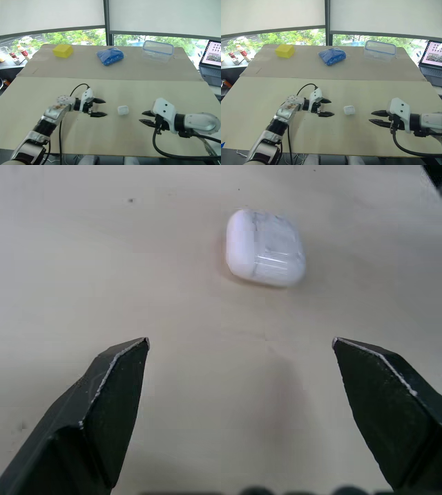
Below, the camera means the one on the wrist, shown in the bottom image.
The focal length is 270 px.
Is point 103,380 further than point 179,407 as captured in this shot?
No

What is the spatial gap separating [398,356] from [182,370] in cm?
7.3

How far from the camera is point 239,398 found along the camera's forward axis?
0.11 meters

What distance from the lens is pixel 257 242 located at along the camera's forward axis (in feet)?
0.47

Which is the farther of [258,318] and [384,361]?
[258,318]

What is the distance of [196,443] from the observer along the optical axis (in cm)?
9.1

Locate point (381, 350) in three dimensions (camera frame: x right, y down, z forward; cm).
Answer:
(4.5, 0.6, 7.6)

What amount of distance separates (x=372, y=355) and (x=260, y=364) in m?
0.05

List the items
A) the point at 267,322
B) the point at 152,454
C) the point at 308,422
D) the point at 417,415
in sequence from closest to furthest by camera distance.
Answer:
the point at 417,415
the point at 152,454
the point at 308,422
the point at 267,322

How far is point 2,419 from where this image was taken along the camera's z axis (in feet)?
0.28

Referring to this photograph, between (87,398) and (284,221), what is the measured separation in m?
0.15

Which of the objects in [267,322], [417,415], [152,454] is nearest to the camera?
[417,415]

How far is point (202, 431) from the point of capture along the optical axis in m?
0.10

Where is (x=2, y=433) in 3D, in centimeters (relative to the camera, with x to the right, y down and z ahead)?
(-6.8, 3.3, 8.4)

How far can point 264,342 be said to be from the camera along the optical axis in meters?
0.13

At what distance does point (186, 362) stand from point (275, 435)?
0.145ft

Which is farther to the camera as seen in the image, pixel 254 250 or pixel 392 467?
pixel 254 250

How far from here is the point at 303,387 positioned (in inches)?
4.53

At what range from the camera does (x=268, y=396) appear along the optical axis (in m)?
0.11

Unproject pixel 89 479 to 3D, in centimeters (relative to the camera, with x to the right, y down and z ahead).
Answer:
(-3.0, 3.4, 6.0)

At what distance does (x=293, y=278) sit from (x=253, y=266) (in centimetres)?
2.4

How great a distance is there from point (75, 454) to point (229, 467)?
0.165ft

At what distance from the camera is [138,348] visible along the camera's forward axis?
0.09m
